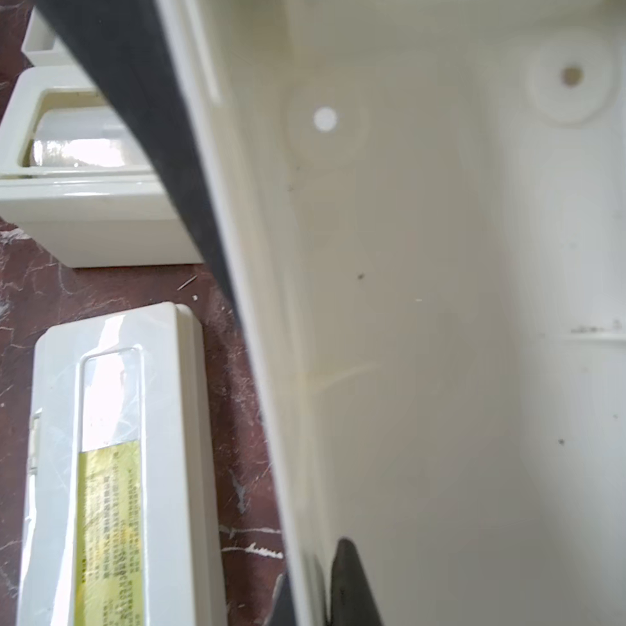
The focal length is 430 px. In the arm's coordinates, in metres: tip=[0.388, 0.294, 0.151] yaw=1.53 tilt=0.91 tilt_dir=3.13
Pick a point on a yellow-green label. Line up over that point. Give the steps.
Yellow-green label: at (110, 605)
Spot straight below the gripper: (323, 557)
Error right in the picture ≈ -0.096 m
Error up in the picture ≈ -0.024 m
Picture right, in the arm's axes = (cos(yaw), sin(yaw)) = (cos(1.53), sin(1.53)) = (0.041, 0.999)
Picture up, in the arm's axes = (-sin(yaw), cos(yaw)) = (-0.999, 0.041)
Move = error right × picture right + error up × picture up = -0.096 × (0.041, 0.999) + (-0.024) × (-0.999, 0.041) = (0.020, -0.097) m
New position = tip + move = (0.388, 0.294) + (0.020, -0.097) = (0.408, 0.197) m
Distance to move = √(0.020² + (-0.097)²) = 0.099 m
Lined up to begin with (within 0.02 m)? 0.099 ≥ 0.02, so no
